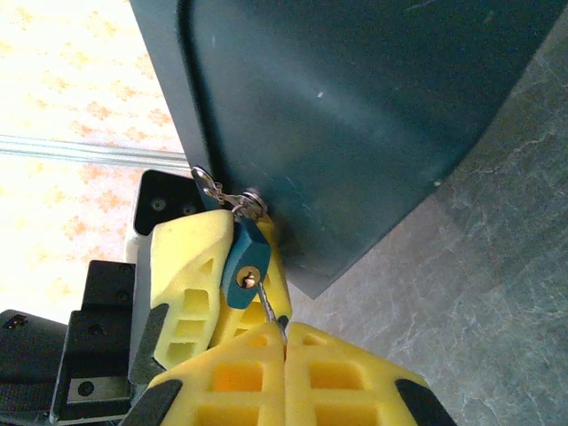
Operator: Do you know how wide the blue padlock at (247,262) is?
Robot: Approx. 0.013 m
Operator: Tell me the actual length of the blue padlock at (247,262).
Robot: Approx. 0.028 m
